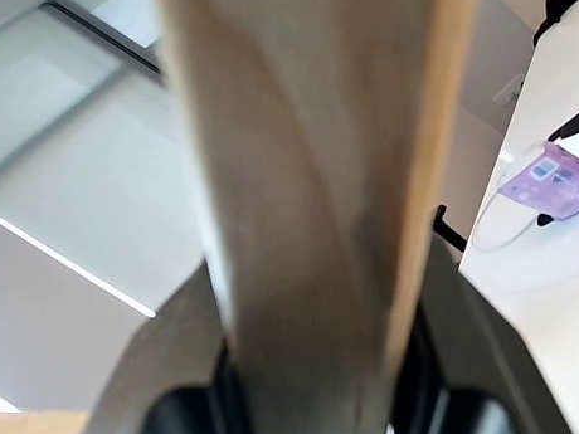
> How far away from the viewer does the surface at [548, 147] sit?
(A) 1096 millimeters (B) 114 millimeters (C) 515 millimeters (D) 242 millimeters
C
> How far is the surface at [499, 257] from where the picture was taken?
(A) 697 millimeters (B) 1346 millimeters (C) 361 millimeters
A
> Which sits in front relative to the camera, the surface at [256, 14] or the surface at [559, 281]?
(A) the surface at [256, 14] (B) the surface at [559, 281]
A
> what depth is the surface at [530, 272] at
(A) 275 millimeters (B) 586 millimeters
B
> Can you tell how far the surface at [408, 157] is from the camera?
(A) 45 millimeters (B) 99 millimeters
A
